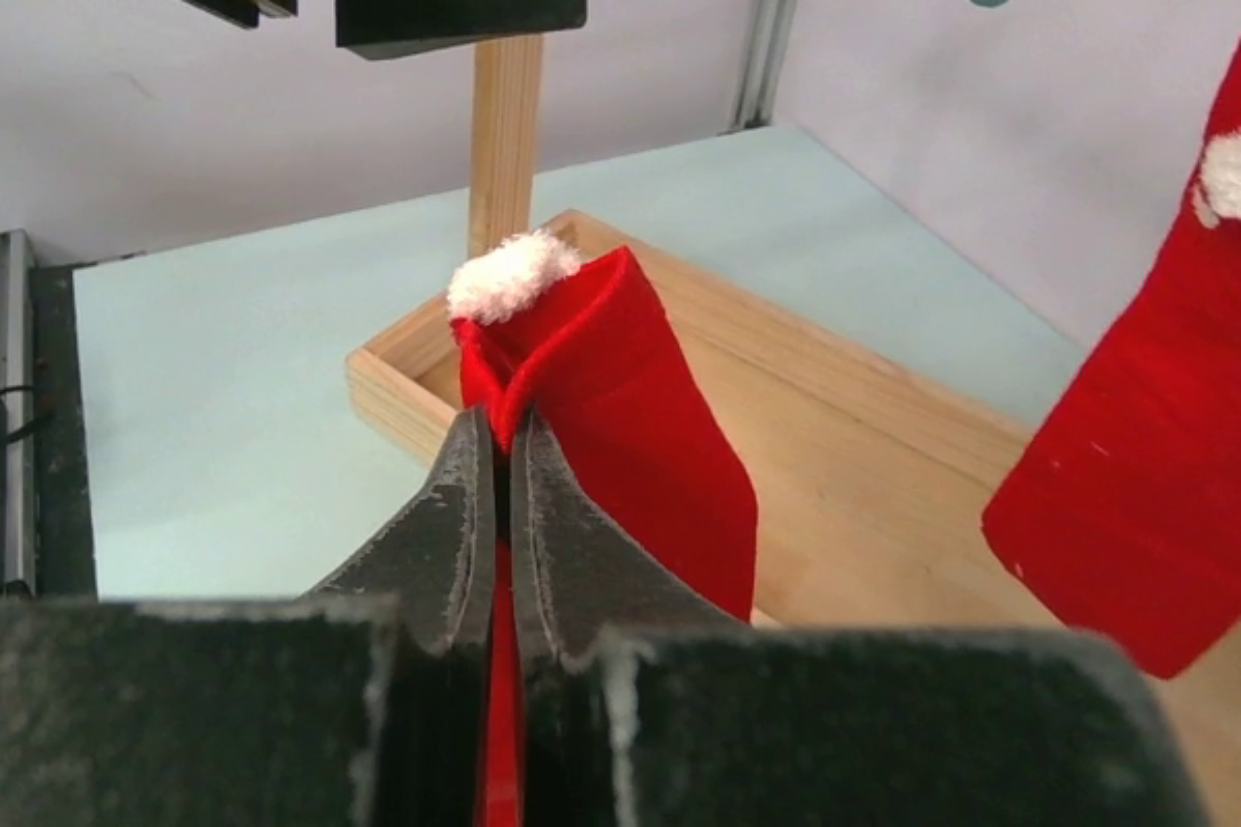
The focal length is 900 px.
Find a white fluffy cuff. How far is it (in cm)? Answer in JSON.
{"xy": [508, 276], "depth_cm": 16.7}
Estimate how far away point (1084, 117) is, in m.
0.63
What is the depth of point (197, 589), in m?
0.51
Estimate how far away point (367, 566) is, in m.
0.08
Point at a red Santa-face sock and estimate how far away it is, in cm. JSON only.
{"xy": [1204, 452], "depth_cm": 22.6}
